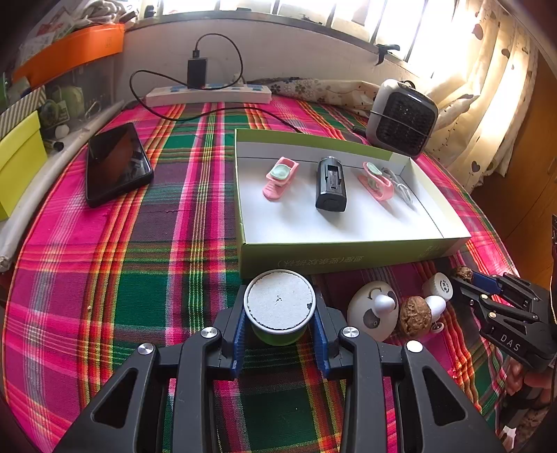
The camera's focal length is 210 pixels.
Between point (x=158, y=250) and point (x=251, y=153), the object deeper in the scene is point (x=251, y=153).
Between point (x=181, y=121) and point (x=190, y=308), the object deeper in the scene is point (x=181, y=121).
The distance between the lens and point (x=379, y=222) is 196 mm.
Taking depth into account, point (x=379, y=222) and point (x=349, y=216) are 35 mm apart.
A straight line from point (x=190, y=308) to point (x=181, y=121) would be 279 mm long.
